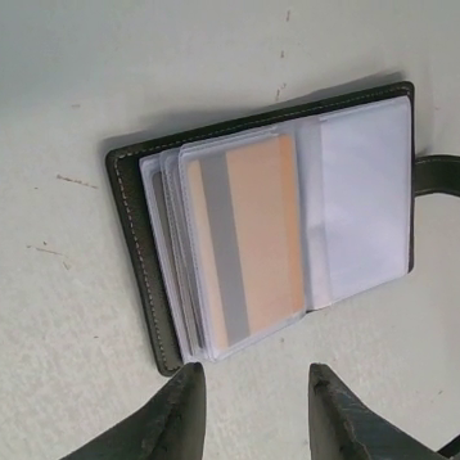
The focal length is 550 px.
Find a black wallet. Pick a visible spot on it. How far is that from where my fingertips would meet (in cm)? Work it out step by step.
Where the fingertips would meet: at (255, 376), depth ≈ 14.9 cm
Black wallet: at (291, 166), depth ≈ 24.3 cm
Ahead = object depth − fingertip depth = 24.3 − 14.9 = 9.4 cm
Right of the fingertips ≈ 1.5 cm
Down from the fingertips ≈ -8.1 cm
Straight-line distance = √(ahead² + right² + down²) = √(9.4² + 1.5² + (-8.1)²) = 12.5 cm
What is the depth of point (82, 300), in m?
0.227
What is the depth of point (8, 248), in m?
0.204
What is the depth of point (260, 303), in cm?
25.8
